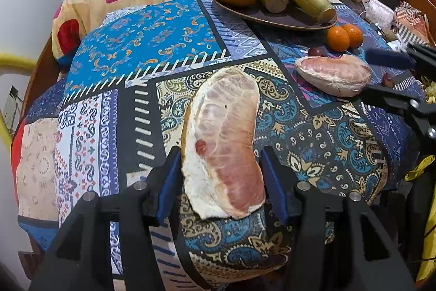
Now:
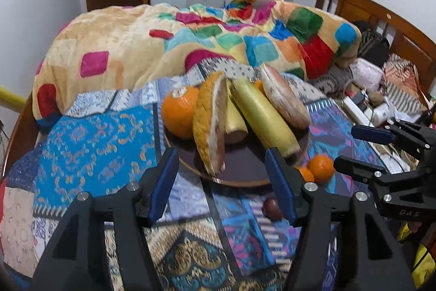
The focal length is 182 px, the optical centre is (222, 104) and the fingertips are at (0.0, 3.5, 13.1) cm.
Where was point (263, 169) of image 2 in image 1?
[306, 25]
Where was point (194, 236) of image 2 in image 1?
[258, 71]
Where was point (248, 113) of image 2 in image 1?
out of view
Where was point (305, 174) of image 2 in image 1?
[339, 32]
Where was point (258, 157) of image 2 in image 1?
[299, 21]
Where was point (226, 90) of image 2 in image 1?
out of view
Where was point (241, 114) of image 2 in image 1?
out of view
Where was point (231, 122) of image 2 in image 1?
out of view
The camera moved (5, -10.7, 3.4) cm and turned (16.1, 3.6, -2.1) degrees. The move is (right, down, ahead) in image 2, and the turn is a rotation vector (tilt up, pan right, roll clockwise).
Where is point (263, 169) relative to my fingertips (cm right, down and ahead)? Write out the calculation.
In image 1: (306, 25)
Lens distortion: too large to triangulate
Depth: about 19.0 cm
Right of the camera: about 4.5 cm
Down from the camera: about 7.2 cm
Offset = (right, down, depth) - fingertips = (4.5, 7.2, 19.0) - (0.0, 3.5, 13.1) = (4.5, 3.7, 5.9) cm
Is that point where the fingertips would close? no
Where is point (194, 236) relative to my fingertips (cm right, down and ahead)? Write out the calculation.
In image 1: (258, 71)
Lens distortion: too large to triangulate
Depth: about 13.8 cm
Right of the camera: about -2.6 cm
Down from the camera: about 12.5 cm
Offset = (right, down, depth) - fingertips = (-2.6, 12.5, 13.8) - (0.0, 3.5, 13.1) = (-2.6, 9.0, 0.7) cm
Is that point where the fingertips would close? no
